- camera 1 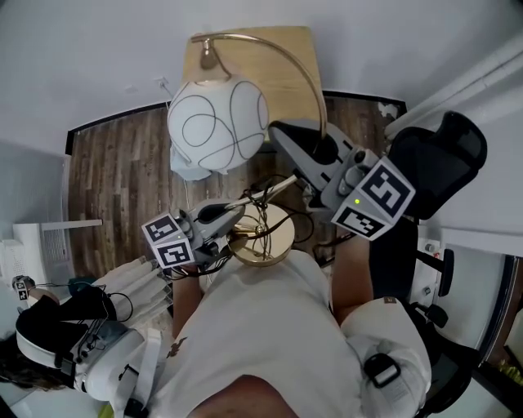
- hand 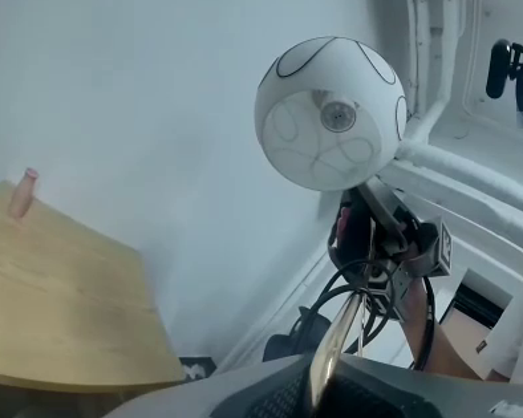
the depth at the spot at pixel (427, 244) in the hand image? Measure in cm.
18.0 cm
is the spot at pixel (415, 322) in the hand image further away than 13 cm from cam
yes
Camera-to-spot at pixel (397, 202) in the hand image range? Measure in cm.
19.7 cm
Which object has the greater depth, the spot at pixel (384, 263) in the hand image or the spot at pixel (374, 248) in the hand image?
the spot at pixel (374, 248) in the hand image
